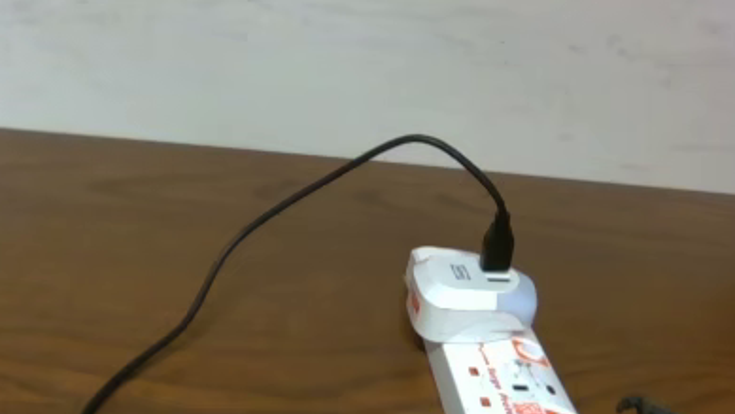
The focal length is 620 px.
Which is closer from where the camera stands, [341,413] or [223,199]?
[341,413]

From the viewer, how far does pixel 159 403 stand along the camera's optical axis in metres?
0.304

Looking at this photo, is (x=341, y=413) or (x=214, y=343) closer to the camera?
(x=341, y=413)

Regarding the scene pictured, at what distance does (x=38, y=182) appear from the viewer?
1.619 ft

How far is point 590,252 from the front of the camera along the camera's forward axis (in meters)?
0.530

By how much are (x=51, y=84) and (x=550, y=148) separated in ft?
1.642

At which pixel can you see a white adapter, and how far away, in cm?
[460, 282], 35.3 cm

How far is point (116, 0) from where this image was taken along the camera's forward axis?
1.772ft

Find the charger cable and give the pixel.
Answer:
(201, 297)

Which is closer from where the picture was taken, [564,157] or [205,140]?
[205,140]

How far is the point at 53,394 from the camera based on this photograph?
0.975ft

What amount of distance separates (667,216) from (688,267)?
0.332 feet

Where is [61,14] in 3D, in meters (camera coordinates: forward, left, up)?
(0.539, 0.277, 0.174)

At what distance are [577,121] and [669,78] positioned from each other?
0.093m

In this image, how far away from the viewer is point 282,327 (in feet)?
1.225

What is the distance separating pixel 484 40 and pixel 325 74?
152 mm

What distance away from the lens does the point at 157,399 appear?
305mm

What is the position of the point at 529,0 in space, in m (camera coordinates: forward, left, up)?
(0.589, -0.145, 0.186)

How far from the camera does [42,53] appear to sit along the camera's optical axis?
1.811 feet
